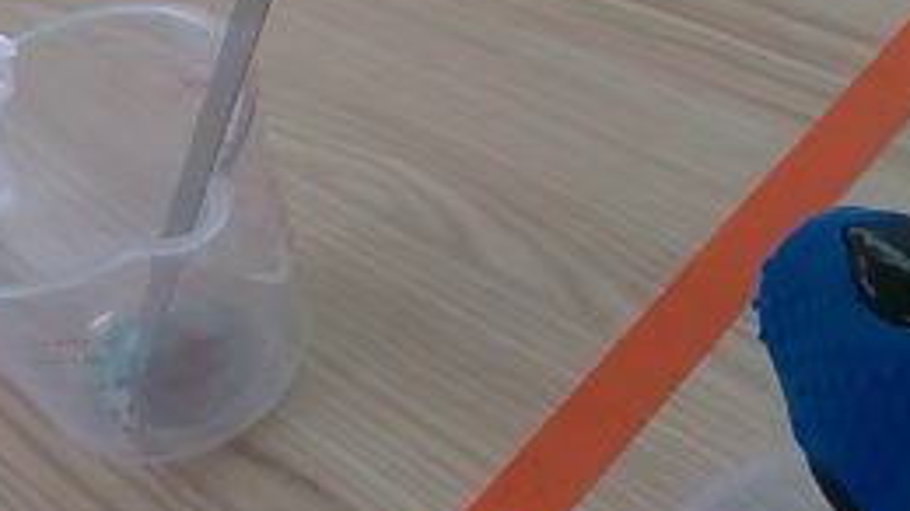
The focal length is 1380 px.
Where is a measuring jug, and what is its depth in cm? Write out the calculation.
Pixel: (19, 201)
Opposite edges: (66, 20), (102, 453)
Size in pixels = sqrt((102 - 66)^2 + (453 - 20)^2) = 434 px
Real size ≈ 10.9 cm
Distance from the camera = focal length * real size / size in pixels = 1380 * 10.9 / 434 = 34.7 cm
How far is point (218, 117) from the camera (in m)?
0.313
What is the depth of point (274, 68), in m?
0.451
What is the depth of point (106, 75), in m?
0.352
